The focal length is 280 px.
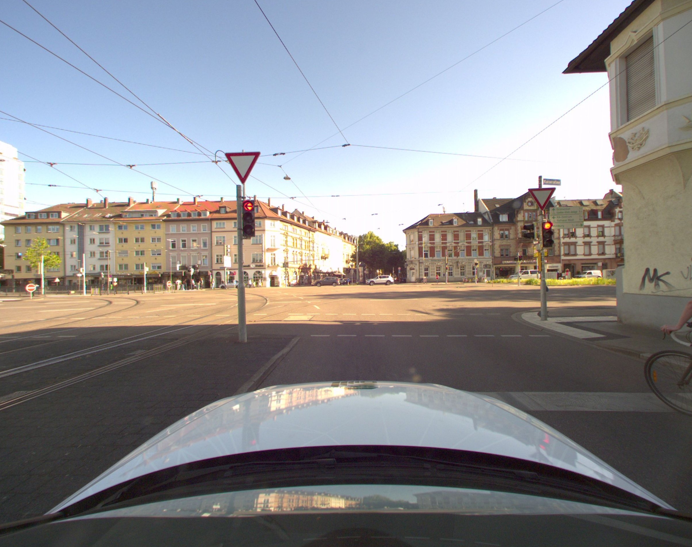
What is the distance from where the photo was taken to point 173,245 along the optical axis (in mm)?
61836

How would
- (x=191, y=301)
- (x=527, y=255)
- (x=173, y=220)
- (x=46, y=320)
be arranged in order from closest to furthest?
(x=46, y=320)
(x=191, y=301)
(x=527, y=255)
(x=173, y=220)

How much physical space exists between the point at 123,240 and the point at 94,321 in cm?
6623

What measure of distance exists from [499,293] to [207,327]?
1899 centimetres

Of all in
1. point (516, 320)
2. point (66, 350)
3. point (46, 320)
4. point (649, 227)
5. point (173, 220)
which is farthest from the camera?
point (173, 220)

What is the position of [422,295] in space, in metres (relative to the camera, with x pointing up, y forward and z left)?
(-1.52, 19.60, -5.40)

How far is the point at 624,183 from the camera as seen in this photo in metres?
7.38

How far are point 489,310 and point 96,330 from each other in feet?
45.0

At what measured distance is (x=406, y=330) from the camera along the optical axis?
7.67 m

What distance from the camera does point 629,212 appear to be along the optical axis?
7257mm

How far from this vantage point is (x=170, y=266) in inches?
2322

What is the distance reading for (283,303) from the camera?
15437 mm

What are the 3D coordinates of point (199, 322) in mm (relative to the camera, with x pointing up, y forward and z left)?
(-1598, 9387, 4852)

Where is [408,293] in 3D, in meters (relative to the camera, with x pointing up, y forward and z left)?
(-1.53, 21.48, -4.83)

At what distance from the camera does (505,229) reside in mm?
56804

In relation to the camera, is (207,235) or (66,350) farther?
(207,235)

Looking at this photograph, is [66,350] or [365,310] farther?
[365,310]

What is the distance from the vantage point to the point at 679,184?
608cm

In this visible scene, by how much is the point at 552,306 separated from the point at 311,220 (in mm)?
71296

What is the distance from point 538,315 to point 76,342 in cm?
1335

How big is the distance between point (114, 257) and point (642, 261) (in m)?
76.5

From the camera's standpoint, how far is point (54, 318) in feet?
37.6
